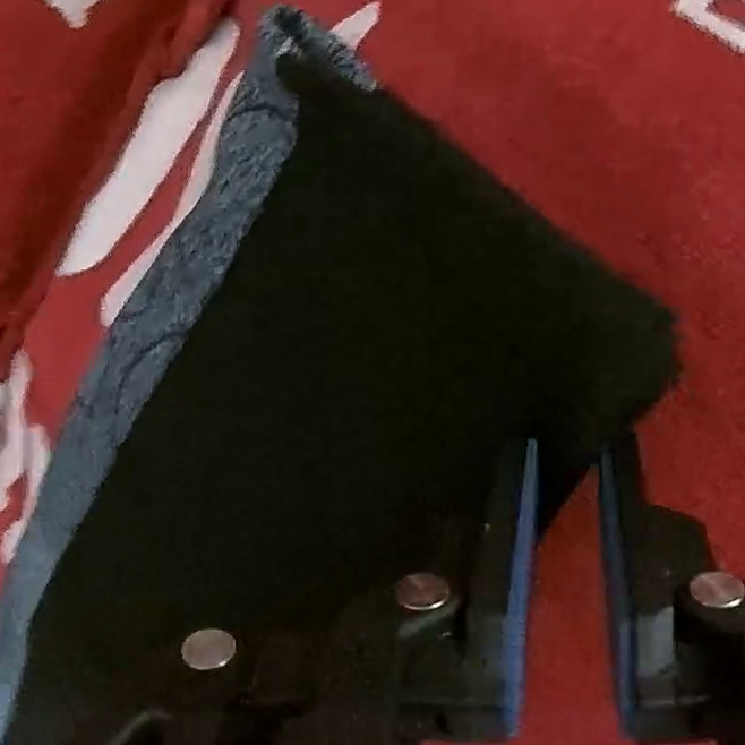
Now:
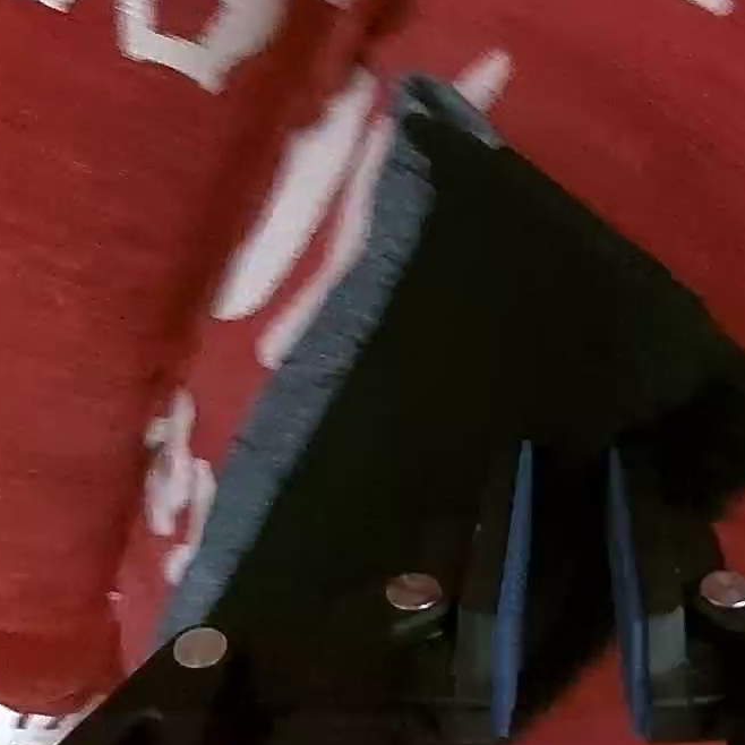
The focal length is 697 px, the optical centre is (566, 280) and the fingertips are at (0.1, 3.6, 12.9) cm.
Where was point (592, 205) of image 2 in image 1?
[473, 155]
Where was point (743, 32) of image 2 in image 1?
out of view
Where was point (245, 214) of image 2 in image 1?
[97, 162]
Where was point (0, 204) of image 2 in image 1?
out of view
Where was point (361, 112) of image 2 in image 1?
[223, 62]
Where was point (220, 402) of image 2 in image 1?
[58, 365]
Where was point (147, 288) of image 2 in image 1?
out of view
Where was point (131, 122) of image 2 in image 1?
out of view
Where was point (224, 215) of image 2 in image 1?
[77, 162]
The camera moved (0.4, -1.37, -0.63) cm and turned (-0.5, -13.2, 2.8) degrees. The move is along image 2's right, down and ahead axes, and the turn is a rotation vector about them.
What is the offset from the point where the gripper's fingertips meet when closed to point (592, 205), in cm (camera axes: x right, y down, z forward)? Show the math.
Same point in image 1: (473, 155)
Lens distortion: small
Without the rotation = (473, 155) rotated by (0.5, 13.2, -2.8) degrees = (628, 150)
Shift in y = 150 − 205 = -55 px
Pixels from centre = 150 − 280 = -130 px
Depth = (focal length × move down − pixels from centre × move ahead) / shift = (697 × (-1.37) − (-130) × (-0.63)) / (-55) = (-954.89 − 81.9) / (-55) = -1036.79 / (-55) = 18.9 cm
Right of the camera = (x − centre x) × depth / focal length = (592 − 566) × 18.9 / 697 = 0.7 cm
Down from the camera = (y − centre y) × depth / focal length = (205 − 280) × 18.9 / 697 = -2.0 cm
From the fingertips = (right, down, depth) − fingertips = (0.7, -2.0, 18.9) − (0.1, 3.6, 12.9) = (0.6, -5.6, 6.0) cm
If I closed now, would that point be between the fingertips? no
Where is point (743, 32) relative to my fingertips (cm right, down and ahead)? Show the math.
Same point in image 1: out of view, so can't triangulate
Depth ≈ 16.3 cm
Right of the camera ≈ 4.4 cm
Down from the camera ≈ -6.2 cm
From the fingertips = (right, down, depth) − fingertips = (4.4, -6.2, 16.3) − (0.1, 3.6, 12.9) = (4.3, -9.8, 3.4) cm
If I closed now, would that point be between the fingertips? no
